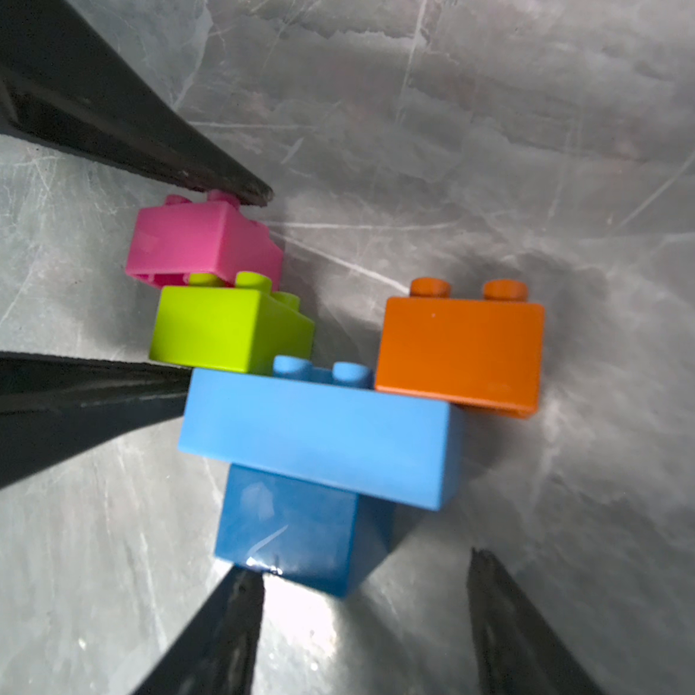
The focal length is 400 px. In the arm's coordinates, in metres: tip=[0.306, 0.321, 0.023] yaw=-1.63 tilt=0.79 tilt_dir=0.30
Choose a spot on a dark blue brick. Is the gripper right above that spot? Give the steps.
Dark blue brick: at (289, 531)
Going straight down, the gripper lands at: (356, 574)
Gap right in the picture ~ -0.007 m
Gap up in the picture ~ 0.012 m
Picture right, in the arm's axes = (cos(yaw), sin(yaw)) = (cos(-1.63), sin(-1.63)) = (-0.059, -0.998)
Picture up, in the arm's axes = (-sin(yaw), cos(yaw)) = (0.998, -0.059)
Move = gap right * picture right + gap up * picture up = -0.007 * (-0.059, -0.998) + 0.012 * (0.998, -0.059) = (0.012, 0.006) m
New position = tip + move = (0.306, 0.321) + (0.012, 0.006) = (0.318, 0.327) m
Distance to move = sqrt(0.012**2 + 0.006**2) = 0.013 m
Lined up (within 0.02 m)? 0.013 < 0.02, so yes
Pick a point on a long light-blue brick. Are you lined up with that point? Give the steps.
Long light-blue brick: at (321, 445)
Going straight down, the gripper lands at: (356, 574)
Gap right in the picture ~ 0.000 m
Gap up in the picture ~ 0.027 m
Picture right, in the arm's axes = (cos(yaw), sin(yaw)) = (cos(-1.63), sin(-1.63)) = (-0.059, -0.998)
Picture up, in the arm's axes = (-sin(yaw), cos(yaw)) = (0.998, -0.059)
Move = gap right * picture right + gap up * picture up = 0.000 * (-0.059, -0.998) + 0.027 * (0.998, -0.059) = (0.027, -0.002) m
New position = tip + move = (0.306, 0.321) + (0.027, -0.002) = (0.333, 0.319) m
Distance to move = sqrt(0.027**2 + (-0.002)**2) = 0.027 m
Lined up (within 0.02 m)? 0.027 >= 0.02, so no
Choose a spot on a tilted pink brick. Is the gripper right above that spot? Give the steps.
Tilted pink brick: at (203, 248)
Going straight down, the gripper lands at: (356, 574)
Gap right in the picture ~ -0.033 m
Gap up in the picture ~ 0.073 m
Picture right, in the arm's axes = (cos(yaw), sin(yaw)) = (cos(-1.63), sin(-1.63)) = (-0.059, -0.998)
Picture up, in the arm's axes = (-sin(yaw), cos(yaw)) = (0.998, -0.059)
Move = gap right * picture right + gap up * picture up = -0.033 * (-0.059, -0.998) + 0.073 * (0.998, -0.059) = (0.075, 0.029) m
New position = tip + move = (0.306, 0.321) + (0.075, 0.029) = (0.381, 0.350) m
Distance to move = sqrt(0.075**2 + 0.029**2) = 0.080 m
Lined up (within 0.02 m)? 0.080 >= 0.02, so no
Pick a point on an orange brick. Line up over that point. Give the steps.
Orange brick: at (460, 345)
Going straight down, the gripper lands at: (356, 574)
Gap right in the picture ~ 0.028 m
Gap up in the picture ~ 0.046 m
Picture right, in the arm's axes = (cos(yaw), sin(yaw)) = (cos(-1.63), sin(-1.63)) = (-0.059, -0.998)
Picture up, in the arm's axes = (-sin(yaw), cos(yaw)) = (0.998, -0.059)
Move = gap right * picture right + gap up * picture up = 0.028 * (-0.059, -0.998) + 0.046 * (0.998, -0.059) = (0.044, -0.031) m
New position = tip + move = (0.306, 0.321) + (0.044, -0.031) = (0.350, 0.290) m
Distance to move = sqrt(0.044**2 + (-0.031)**2) = 0.054 m
Lined up to begin with (within 0.02 m)? 0.054 >= 0.02, so no
